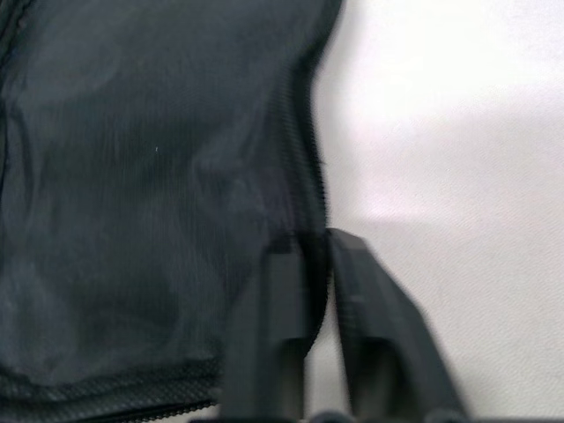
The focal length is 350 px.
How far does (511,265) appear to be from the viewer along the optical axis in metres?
0.101

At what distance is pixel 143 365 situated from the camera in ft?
0.318

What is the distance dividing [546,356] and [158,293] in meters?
0.111

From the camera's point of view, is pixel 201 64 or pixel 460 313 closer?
pixel 460 313

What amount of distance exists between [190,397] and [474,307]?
0.267 ft

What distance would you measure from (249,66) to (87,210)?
0.082 metres

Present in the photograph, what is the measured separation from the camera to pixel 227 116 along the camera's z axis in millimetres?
125

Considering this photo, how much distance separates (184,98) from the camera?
13.6cm

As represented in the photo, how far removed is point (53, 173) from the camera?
0.142 meters

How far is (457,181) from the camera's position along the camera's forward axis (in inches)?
4.47

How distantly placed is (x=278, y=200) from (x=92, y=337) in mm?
73

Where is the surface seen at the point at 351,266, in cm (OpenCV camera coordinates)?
(1.7, 1.3, 7.6)

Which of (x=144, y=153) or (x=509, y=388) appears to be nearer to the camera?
(x=509, y=388)

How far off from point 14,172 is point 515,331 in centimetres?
19.7

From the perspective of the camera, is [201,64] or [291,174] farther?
[201,64]

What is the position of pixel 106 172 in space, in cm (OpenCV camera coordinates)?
(-6.5, -1.4, 13.3)

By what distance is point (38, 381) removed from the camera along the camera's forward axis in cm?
10.7

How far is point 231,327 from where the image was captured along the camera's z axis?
0.065 metres

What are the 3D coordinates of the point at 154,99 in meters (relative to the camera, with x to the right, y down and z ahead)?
(-0.049, -0.045, 0.140)

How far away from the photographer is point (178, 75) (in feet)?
0.466

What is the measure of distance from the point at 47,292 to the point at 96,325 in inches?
1.09
